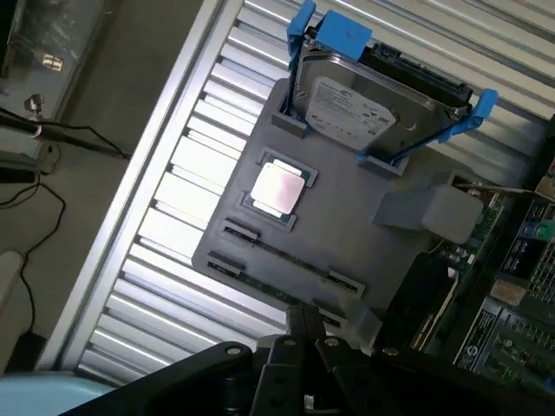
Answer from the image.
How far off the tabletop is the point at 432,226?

14.3 cm

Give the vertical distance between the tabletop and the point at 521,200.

1.7 cm

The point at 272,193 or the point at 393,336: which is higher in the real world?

the point at 393,336

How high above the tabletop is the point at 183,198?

0.0 cm

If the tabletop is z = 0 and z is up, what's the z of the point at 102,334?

0.0 cm

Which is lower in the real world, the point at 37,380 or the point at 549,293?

the point at 37,380

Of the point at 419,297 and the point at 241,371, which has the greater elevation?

the point at 241,371

